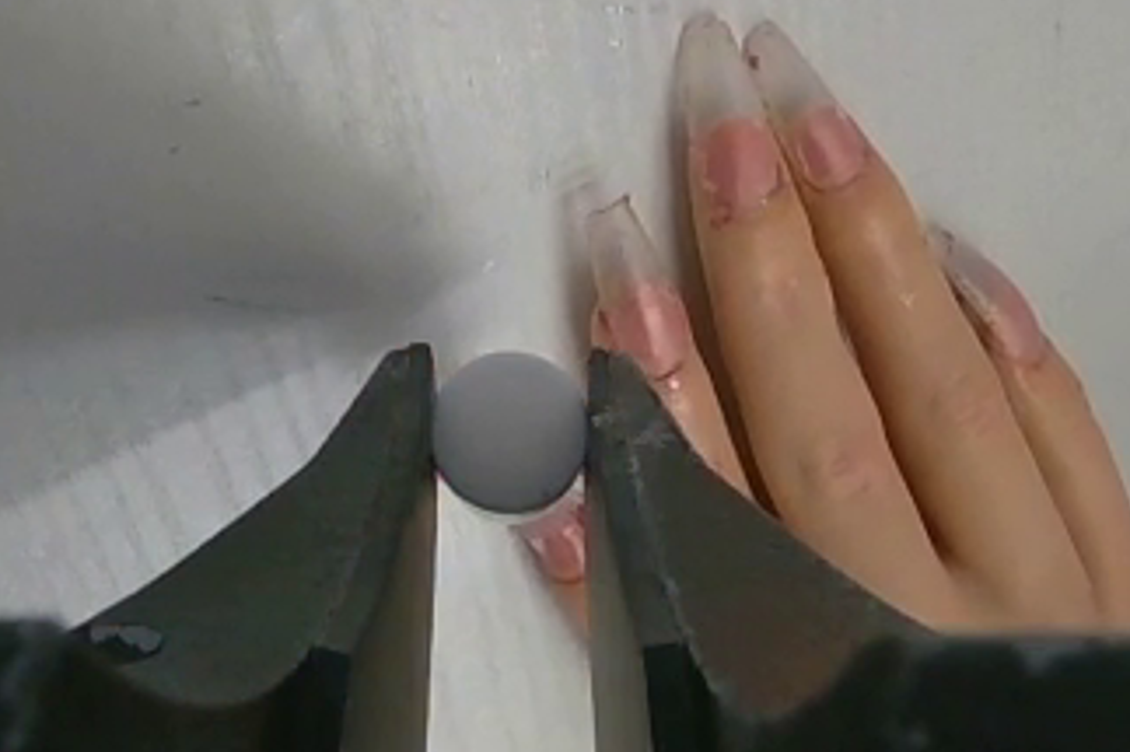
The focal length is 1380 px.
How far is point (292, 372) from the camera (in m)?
0.15
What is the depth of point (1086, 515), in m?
0.21
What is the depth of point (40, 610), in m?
0.15
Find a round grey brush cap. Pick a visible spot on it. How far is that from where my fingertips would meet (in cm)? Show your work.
Where the fingertips would meet: pixel (515, 382), depth: about 14.9 cm
Round grey brush cap: pixel (509, 410), depth: about 13.0 cm
Ahead = object depth - fingertip depth = 13.0 - 14.9 = -1.9 cm
Right of the fingertips: about 0.0 cm
Down from the fingertips: about 0.0 cm
Distance = sqrt(ahead^2 + right^2 + down^2) = sqrt((-1.9)^2 + 0.0^2 + 0.0^2) = 1.9 cm
